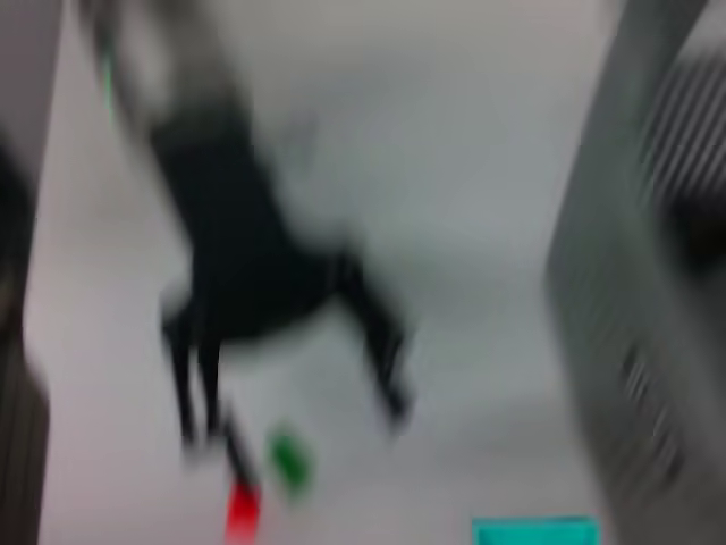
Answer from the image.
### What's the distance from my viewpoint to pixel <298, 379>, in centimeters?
41.8

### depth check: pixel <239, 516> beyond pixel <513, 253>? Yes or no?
No

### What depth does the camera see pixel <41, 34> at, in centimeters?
74.5

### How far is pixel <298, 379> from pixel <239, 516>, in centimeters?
8.8

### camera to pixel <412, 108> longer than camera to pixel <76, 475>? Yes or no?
Yes

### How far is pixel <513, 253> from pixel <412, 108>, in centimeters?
14.2

